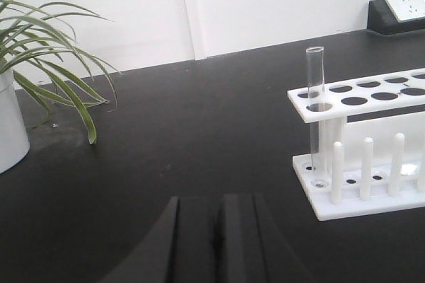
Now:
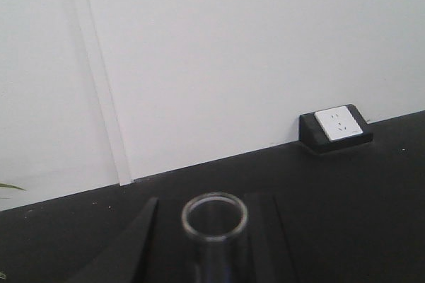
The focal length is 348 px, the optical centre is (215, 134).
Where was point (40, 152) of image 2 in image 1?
[131, 23]
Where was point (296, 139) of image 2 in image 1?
[364, 26]
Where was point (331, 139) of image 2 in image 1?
[400, 20]
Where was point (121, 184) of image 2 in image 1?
[196, 59]
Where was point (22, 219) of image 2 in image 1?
[118, 78]
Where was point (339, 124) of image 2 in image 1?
[410, 6]
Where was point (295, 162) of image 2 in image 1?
[361, 41]
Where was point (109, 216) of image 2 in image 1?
[187, 75]
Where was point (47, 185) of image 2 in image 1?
[136, 54]
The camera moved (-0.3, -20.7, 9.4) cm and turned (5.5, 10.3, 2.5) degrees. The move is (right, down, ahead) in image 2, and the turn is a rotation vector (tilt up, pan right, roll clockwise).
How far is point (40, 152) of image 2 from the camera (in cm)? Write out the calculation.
In image 1: (131, 23)
Lens distortion: small
Without the rotation = (131, 23) rotated by (-5.5, -10.3, -2.5) degrees = (60, 58)
Parallax in y = 58 - 152 = -94 px
Pixels from centre = 58 - 134 = -76 px
Depth = (focal length * move down - pixels from centre * move ahead) / parallax = (348 * (-20.7) - (-76) * 9.4) / (-94) = (-7203.6 - (-714.4)) / (-94) = -6489.2 / (-94) = 69.0 cm
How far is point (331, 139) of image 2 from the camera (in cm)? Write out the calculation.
In image 1: (400, 20)
Lens distortion: small
Without the rotation = (400, 20) rotated by (-5.5, -10.3, -2.5) degrees = (319, 57)
Parallax in y = 57 - 139 = -82 px
Pixels from centre = 57 - 134 = -77 px
Depth = (focal length * move down - pixels from centre * move ahead) / parallax = (348 * (-20.7) - (-77) * 9.4) / (-82) = (-7203.6 - (-723.8)) / (-82) = -6479.8 / (-82) = 79.0 cm
